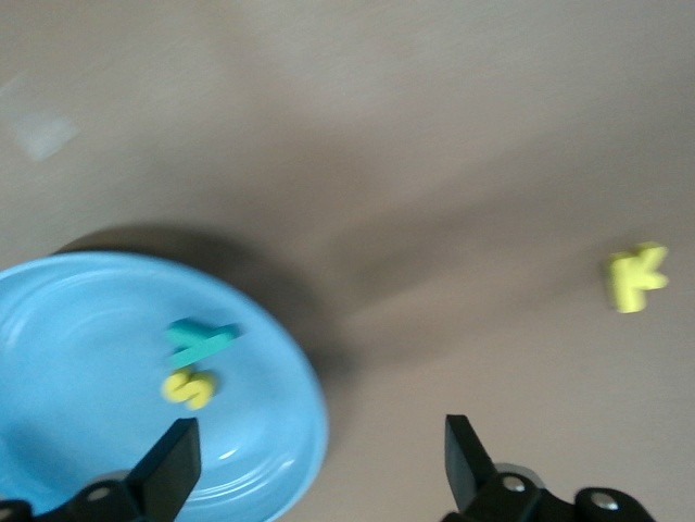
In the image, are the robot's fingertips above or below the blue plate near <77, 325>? below
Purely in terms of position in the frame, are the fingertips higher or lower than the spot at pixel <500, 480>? higher
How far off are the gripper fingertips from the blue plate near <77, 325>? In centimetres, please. around 14.3 cm
